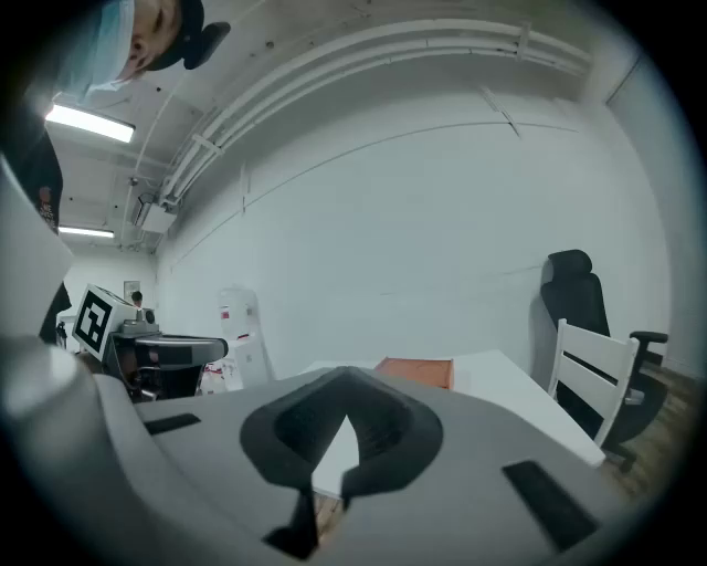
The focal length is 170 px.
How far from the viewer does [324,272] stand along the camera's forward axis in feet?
3.600

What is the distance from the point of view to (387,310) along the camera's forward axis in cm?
96.3

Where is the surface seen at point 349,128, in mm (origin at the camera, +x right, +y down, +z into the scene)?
(-28, -1214, 1054)

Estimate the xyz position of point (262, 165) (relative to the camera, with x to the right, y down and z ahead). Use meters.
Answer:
(-0.906, -1.160, 1.348)

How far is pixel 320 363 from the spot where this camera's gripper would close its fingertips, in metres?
0.843

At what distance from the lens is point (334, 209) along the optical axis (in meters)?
1.080

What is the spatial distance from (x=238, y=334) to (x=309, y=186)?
4.215 feet

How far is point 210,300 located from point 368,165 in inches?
83.19

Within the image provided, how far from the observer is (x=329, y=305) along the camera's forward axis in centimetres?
108.2

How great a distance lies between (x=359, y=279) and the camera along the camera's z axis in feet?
3.342

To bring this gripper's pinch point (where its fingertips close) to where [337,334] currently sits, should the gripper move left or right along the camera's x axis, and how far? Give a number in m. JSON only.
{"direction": "left", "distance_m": 0.096}

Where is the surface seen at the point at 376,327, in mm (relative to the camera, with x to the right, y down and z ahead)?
(138, 280, 981)

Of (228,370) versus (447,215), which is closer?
(447,215)

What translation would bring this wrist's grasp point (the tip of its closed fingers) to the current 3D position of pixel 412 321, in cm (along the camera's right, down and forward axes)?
(34.8, 17.5, 80.8)

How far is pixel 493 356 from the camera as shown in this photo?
511mm

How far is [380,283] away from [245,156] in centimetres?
207.5

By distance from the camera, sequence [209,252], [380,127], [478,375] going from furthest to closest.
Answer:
[209,252]
[380,127]
[478,375]

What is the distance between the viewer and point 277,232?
4.064 feet

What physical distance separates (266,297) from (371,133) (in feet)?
4.984

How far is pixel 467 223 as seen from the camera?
2.672ft

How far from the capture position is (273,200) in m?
1.268

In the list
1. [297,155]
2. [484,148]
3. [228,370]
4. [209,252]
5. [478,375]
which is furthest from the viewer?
[209,252]

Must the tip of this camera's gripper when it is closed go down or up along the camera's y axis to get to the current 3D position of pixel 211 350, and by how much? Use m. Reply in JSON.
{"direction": "down", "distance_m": 0.028}

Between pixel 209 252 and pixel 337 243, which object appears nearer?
pixel 337 243

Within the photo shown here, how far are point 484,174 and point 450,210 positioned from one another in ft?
1.175

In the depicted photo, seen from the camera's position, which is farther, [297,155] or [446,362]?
[297,155]

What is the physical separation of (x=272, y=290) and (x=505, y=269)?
158.0 centimetres
